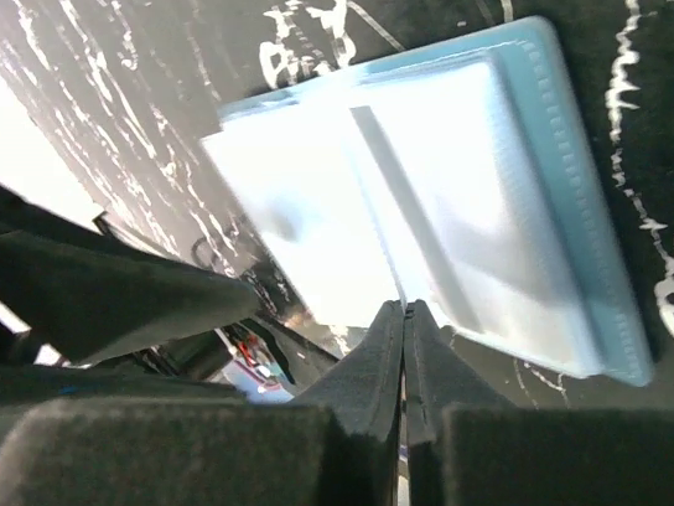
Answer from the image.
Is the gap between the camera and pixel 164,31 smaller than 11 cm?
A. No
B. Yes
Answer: A
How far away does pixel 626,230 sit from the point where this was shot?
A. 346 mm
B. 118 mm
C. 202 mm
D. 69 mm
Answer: B
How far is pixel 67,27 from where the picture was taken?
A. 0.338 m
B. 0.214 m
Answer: A
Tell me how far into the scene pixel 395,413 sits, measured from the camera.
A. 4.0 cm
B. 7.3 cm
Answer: B
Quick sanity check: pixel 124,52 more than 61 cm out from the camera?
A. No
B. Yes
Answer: A
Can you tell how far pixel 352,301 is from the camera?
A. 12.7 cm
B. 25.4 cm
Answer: B
